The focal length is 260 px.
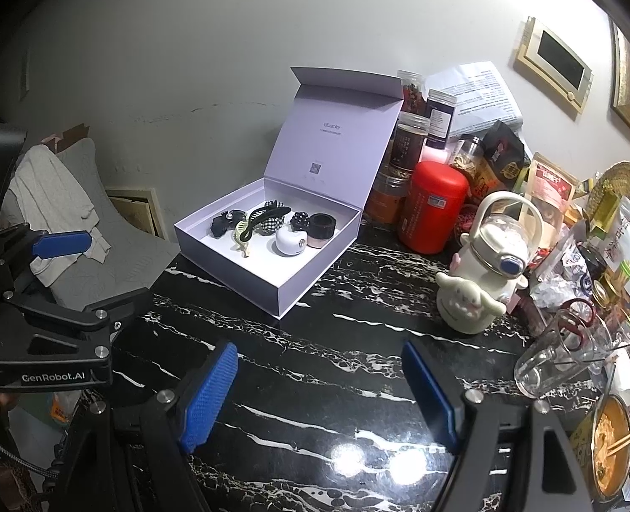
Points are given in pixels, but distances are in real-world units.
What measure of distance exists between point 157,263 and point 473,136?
3.148 ft

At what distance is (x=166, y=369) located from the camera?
24.9cm

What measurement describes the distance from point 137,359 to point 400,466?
328 millimetres

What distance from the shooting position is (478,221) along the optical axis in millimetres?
258

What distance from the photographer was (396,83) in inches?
13.66

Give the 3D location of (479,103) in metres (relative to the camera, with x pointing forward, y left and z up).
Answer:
(0.393, -0.342, 0.328)

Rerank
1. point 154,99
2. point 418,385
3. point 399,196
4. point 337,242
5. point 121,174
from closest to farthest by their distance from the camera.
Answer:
1. point 418,385
2. point 337,242
3. point 399,196
4. point 154,99
5. point 121,174

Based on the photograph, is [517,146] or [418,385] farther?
[517,146]

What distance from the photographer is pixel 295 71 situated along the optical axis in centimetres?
42.6

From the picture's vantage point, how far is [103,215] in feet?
2.30

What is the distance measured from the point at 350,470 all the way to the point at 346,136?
19.26 inches

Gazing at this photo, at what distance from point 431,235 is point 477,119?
29.0cm

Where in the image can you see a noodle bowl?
(612, 449)

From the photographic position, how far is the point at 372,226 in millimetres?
505

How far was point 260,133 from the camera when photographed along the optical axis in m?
0.61

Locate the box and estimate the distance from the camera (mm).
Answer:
(237, 272), 321 mm

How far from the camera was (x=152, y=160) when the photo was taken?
2.394 feet

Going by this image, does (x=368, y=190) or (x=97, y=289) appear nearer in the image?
(x=368, y=190)

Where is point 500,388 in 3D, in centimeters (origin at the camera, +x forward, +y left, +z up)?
(24.6, -25.0, -17.2)
